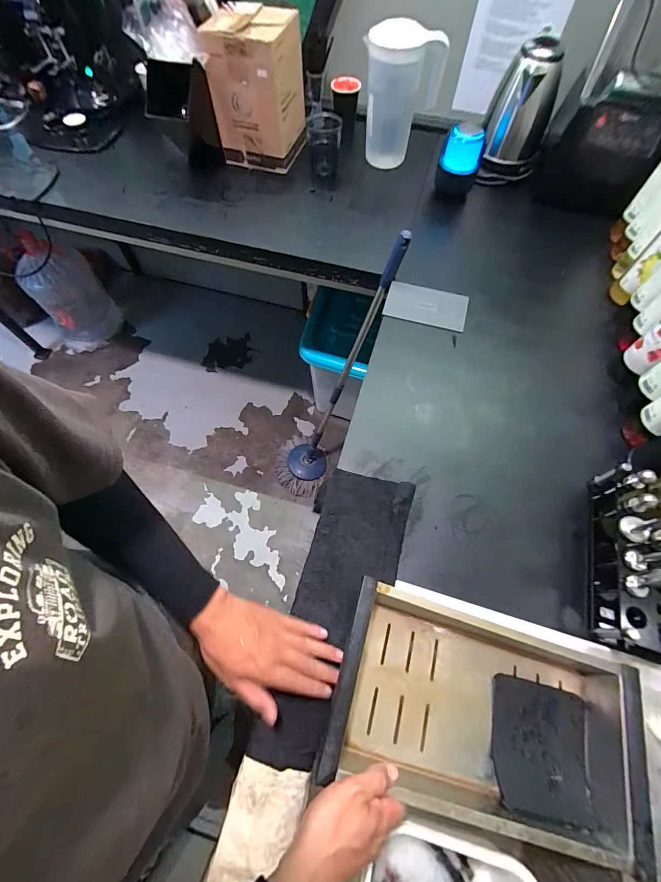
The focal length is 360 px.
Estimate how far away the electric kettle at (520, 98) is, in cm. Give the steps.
Opposite edges: (549, 28), (493, 184)
True size ≈ 40.5 cm
Size in the image = √((549 − 493)² + (184 − 28)²) = 166 px
Distance from the camera = focal length × true size / size in the image = 360 × 40.5 / 166 = 87.8 cm
